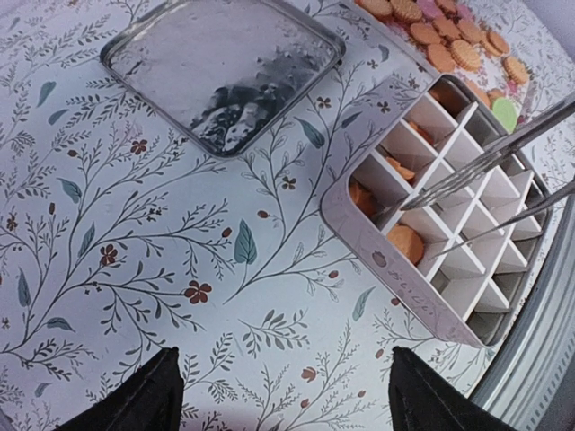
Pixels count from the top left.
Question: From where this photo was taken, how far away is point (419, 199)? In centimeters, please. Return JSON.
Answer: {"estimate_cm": 20.0}

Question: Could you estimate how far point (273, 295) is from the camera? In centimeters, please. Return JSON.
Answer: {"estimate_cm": 22.1}

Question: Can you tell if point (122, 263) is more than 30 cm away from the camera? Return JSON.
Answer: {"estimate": false}

